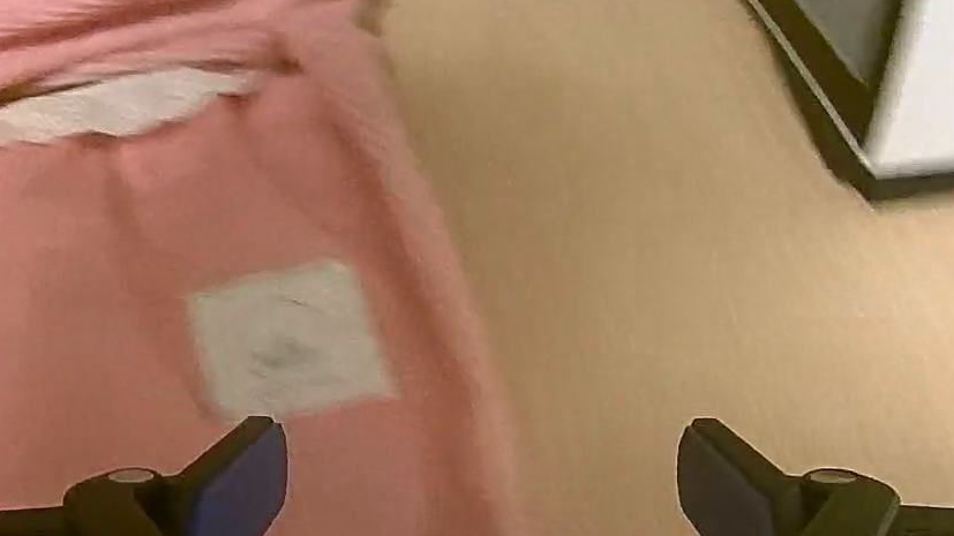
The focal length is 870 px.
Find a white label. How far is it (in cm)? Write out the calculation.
Pixel: (288, 337)
Opposite edges: (199, 365), (373, 322)
Size in pixels = sqrt((373 - 199)^2 + (365 - 322)^2) = 179 px
Physical size ≈ 5.3 cm
Depth = focal length * physical size / size in pixels = 870 * 5.3 / 179 = 25.8 cm
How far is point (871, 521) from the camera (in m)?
0.078
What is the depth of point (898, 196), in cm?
29.7
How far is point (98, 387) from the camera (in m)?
0.234
